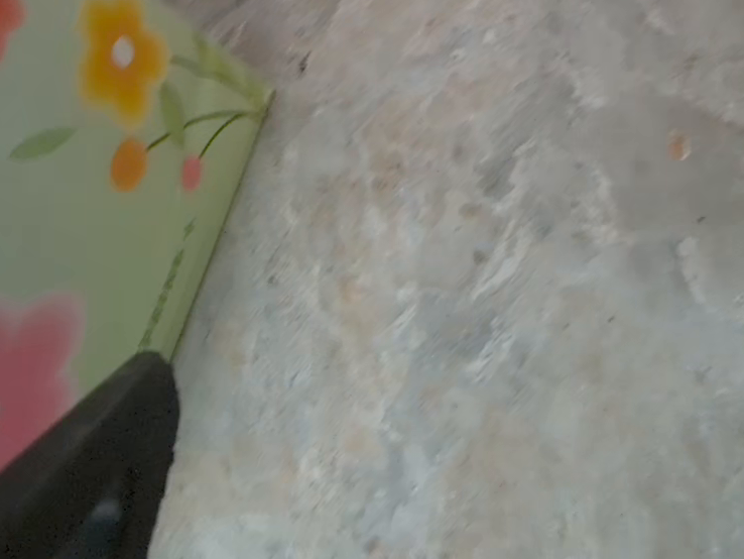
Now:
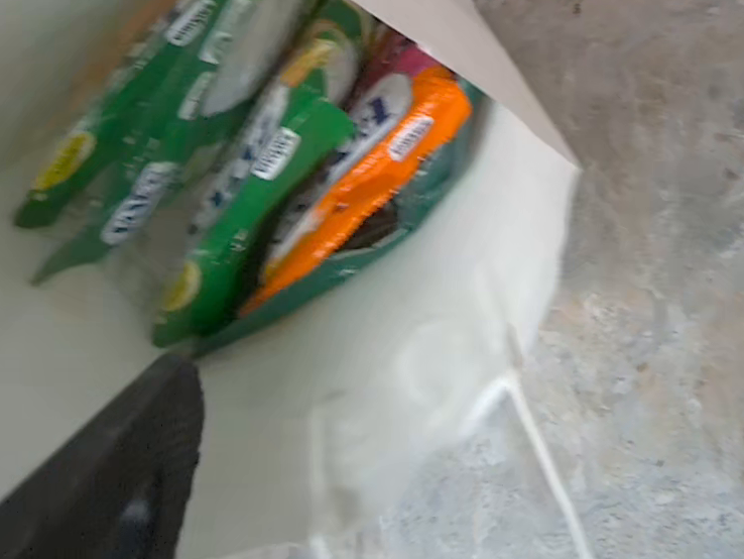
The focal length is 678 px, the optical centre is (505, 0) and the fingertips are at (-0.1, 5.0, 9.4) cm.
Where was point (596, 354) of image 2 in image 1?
[314, 537]
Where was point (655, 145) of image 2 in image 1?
[391, 231]
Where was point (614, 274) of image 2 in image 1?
[339, 416]
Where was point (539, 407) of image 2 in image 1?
out of view
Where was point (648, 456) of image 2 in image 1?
out of view
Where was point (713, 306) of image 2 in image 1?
[460, 439]
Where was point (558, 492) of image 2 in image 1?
out of view
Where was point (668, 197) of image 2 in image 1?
[407, 297]
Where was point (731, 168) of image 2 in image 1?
[480, 248]
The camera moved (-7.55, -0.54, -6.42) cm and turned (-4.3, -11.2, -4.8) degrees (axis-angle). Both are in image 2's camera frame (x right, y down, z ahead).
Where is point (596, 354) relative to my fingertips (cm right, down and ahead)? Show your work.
In image 1: (314, 537)
Lens distortion: small
Corrected for the turn = (314, 537) rotated by (4.3, 11.2, 4.8) degrees = (419, 430)
Parallax in x = 419 − 596 = -177 px
Pixels from centre = 419 − 505 = -86 px
Depth = (focal length × move right − pixels from centre × move ahead) / parallax = (678 × (-7.55) − (-86) × (-6.42)) / (-177) = (-5118.9 − 552.12) / (-177) = -5671.02 / (-177) = 32.0 cm
Right of the camera ≈ 4.3 cm
Down from the camera ≈ 15.6 cm
From the fingertips = (right, down, depth) − fingertips = (4.3, 15.6, 32.0) − (-0.1, 5.0, 9.4) = (4.4, 10.6, 22.6) cm
Is that point where the fingertips would close? no
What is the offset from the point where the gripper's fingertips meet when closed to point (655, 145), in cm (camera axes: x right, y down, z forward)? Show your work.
In image 1: (391, 231)
Lens distortion: small
Corrected for the turn = (391, 231) rotated by (4.3, 11.2, 4.8) degrees = (509, 168)
Parallax in x = 509 − 655 = -146 px
Pixels from centre = 509 − 505 = 4 px
Depth = (focal length × move right − pixels from centre × move ahead) / parallax = (678 × (-7.55) − 4 × (-6.42)) / (-146) = (-5118.9 − (-25.68)) / (-146) = -5093.22 / (-146) = 34.9 cm
Right of the camera ≈ 7.7 cm
Down from the camera ≈ 7.0 cm
From the fingertips = (right, down, depth) − fingertips = (7.7, 7.0, 34.9) − (-0.1, 5.0, 9.4) = (7.8, 2.0, 25.5) cm
Is that point where the fingertips would close? no
